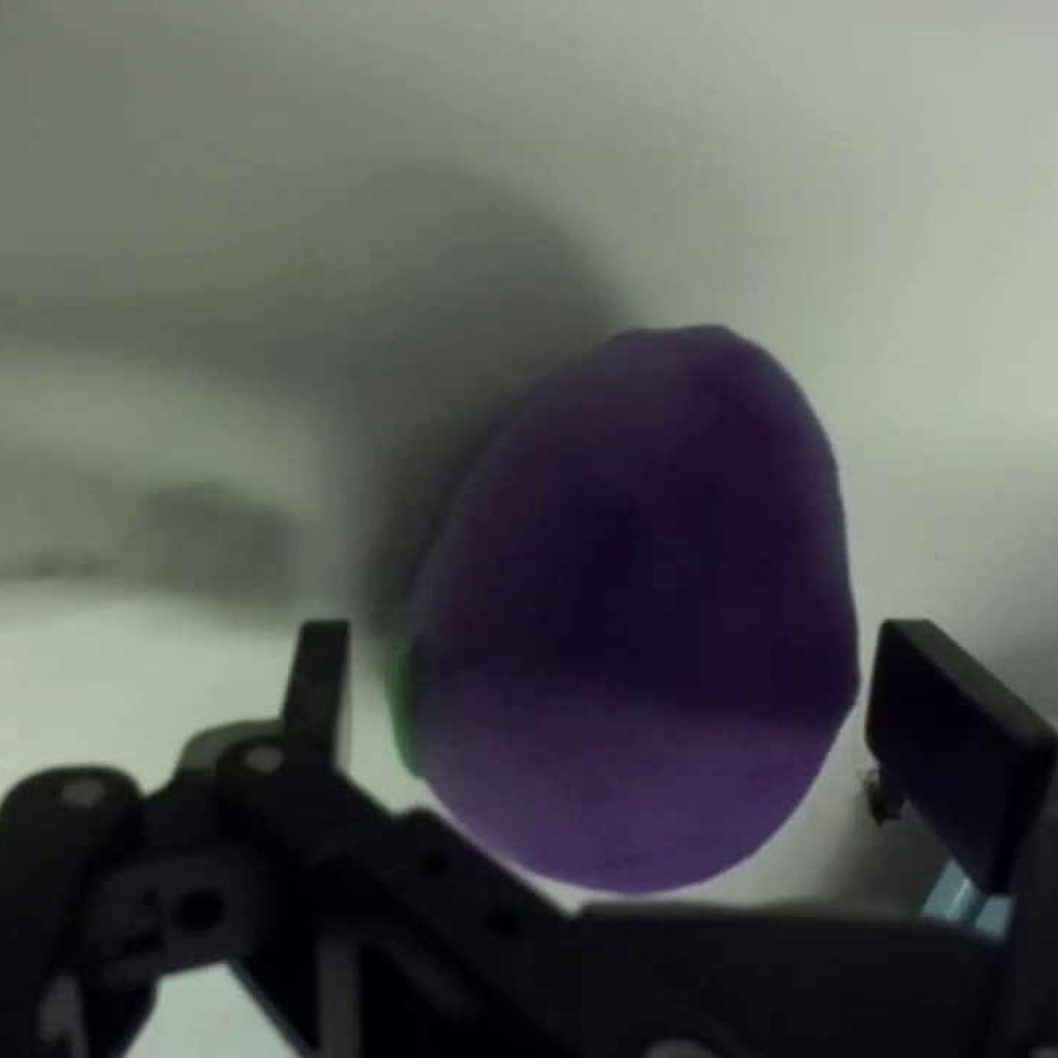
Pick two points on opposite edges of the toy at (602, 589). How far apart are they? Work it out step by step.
Actual size ≈ 5.7 cm
Endpoints: (450, 515), (850, 710)
Apparent size = √((850 - 450)² + (710 - 515)²) = 445 px
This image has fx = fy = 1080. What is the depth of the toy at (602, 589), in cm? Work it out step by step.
Distance = focal length × actual size / apparent size = 1080 × 5.7 / 445 = 13.8 cm
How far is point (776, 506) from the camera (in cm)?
13.0
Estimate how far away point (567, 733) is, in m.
0.133
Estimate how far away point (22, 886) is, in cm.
9.6
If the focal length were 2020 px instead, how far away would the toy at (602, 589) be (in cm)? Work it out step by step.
Distance = focal length × actual size / apparent size = 2020 × 5.7 / 445 = 25.9 cm
